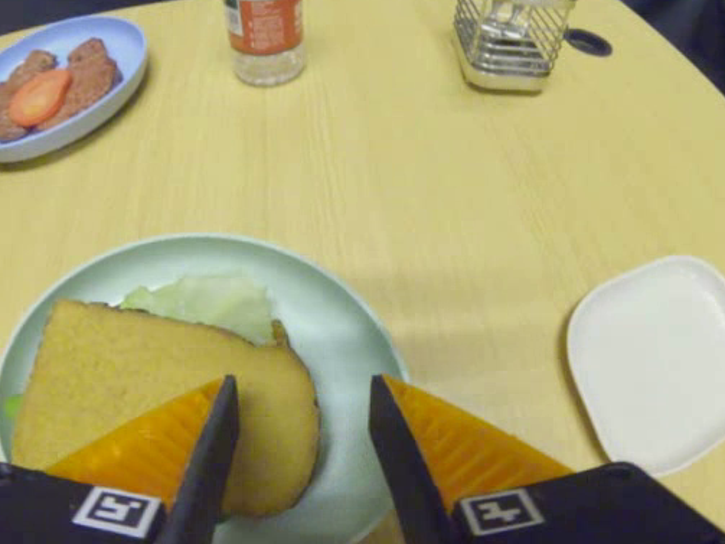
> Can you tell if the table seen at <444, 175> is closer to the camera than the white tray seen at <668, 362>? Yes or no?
No
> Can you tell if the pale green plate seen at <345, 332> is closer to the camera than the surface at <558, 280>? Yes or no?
Yes
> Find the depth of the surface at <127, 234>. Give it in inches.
Approximately 10 inches
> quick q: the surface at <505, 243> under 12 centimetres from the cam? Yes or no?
No
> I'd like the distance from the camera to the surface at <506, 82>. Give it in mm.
Approximately 339 millimetres
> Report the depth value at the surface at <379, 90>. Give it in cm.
Approximately 35 centimetres
